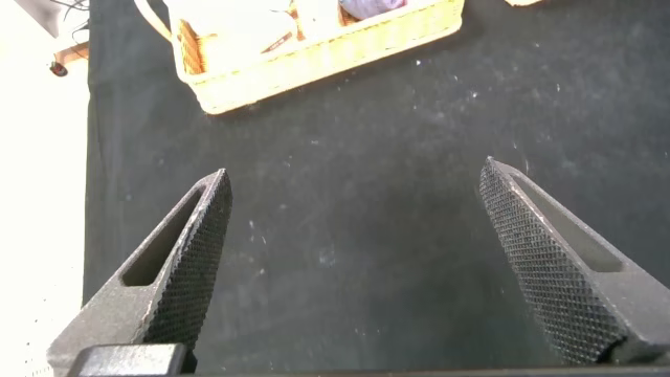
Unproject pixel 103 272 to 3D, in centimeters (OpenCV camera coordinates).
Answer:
(-26.7, 10.2, 39.8)

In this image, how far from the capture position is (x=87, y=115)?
0.522 metres

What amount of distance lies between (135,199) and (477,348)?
0.429 m

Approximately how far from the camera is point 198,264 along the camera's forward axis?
93 mm

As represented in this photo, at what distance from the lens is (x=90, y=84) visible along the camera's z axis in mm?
548

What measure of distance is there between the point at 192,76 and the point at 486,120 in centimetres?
37.0

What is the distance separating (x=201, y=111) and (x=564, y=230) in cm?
48.5

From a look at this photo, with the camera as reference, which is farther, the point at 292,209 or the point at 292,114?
the point at 292,114

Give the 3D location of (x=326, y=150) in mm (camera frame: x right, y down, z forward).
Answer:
(-3, -47, 429)

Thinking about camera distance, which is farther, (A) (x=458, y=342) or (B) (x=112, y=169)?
(B) (x=112, y=169)

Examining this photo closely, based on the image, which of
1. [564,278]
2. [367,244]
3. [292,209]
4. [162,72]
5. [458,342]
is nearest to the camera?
[564,278]

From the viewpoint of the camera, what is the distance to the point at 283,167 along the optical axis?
1.403 ft

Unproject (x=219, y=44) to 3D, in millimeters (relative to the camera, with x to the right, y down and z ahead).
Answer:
(-169, -222, 523)

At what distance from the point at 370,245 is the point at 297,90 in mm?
247

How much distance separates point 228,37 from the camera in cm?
51.7

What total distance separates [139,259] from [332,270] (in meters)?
0.291

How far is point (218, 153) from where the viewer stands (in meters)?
0.451

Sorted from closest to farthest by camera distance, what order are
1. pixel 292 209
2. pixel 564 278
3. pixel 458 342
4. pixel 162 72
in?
1. pixel 564 278
2. pixel 458 342
3. pixel 292 209
4. pixel 162 72

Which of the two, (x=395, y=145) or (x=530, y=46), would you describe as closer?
(x=395, y=145)

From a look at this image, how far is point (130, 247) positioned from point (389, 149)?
0.338m

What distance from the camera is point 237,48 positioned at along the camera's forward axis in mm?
508

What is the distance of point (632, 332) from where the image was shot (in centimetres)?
6.2

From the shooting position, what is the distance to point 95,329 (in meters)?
0.067
